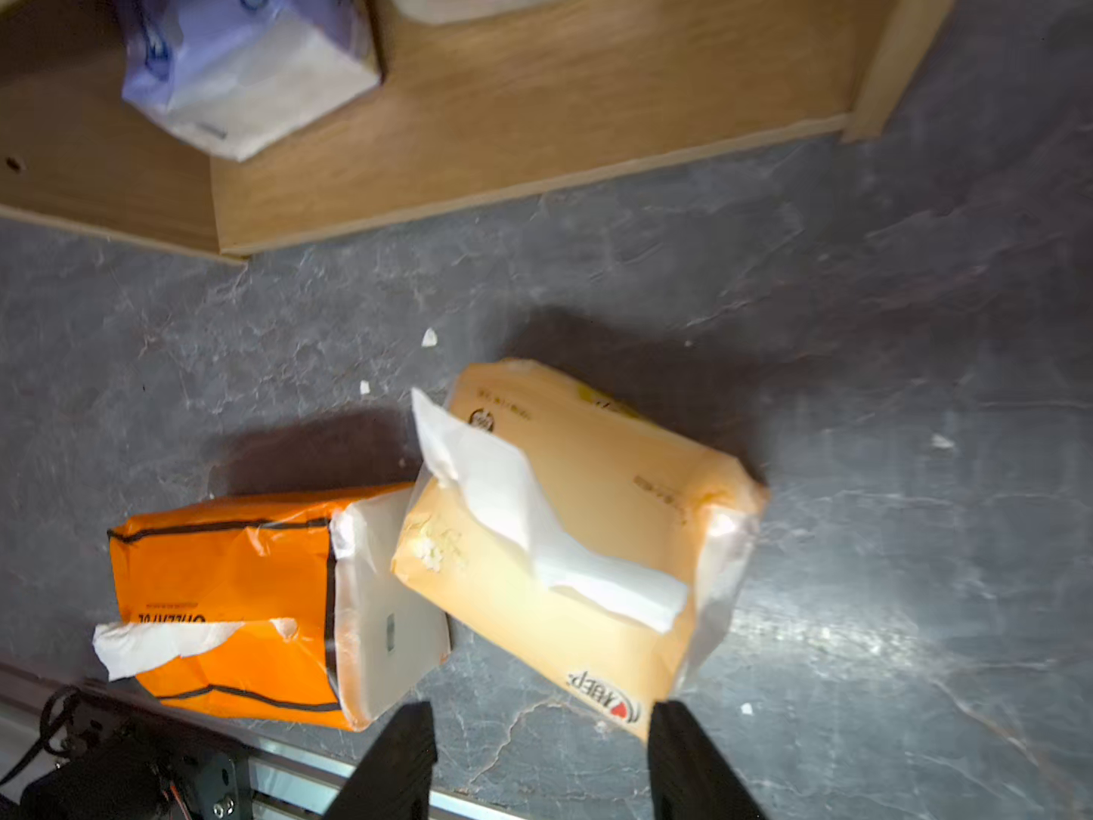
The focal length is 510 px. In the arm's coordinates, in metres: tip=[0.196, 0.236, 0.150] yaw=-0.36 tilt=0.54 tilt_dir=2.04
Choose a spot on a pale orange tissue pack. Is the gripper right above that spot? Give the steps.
Pale orange tissue pack: at (625, 527)
Going straight down, the gripper lands at: (664, 535)
Offset right in the picture ~ -0.003 m
Offset up in the picture ~ 0.017 m
Picture right, in the arm's axes = (cos(yaw), sin(yaw)) = (cos(-0.36), sin(-0.36)) = (0.936, -0.352)
Picture up, in the arm's axes = (-sin(yaw), cos(yaw)) = (0.352, 0.936)
Move = offset right * picture right + offset up * picture up = -0.003 * (0.936, -0.352) + 0.017 * (0.352, 0.936) = (0.003, 0.017) m
Goal = tip + move = (0.196, 0.236) + (0.003, 0.017) = (0.199, 0.253) m
Length of the move = sqrt(0.003**2 + 0.017**2) = 0.017 m
Lined up (within 0.02 m)? 0.017 < 0.02, so yes
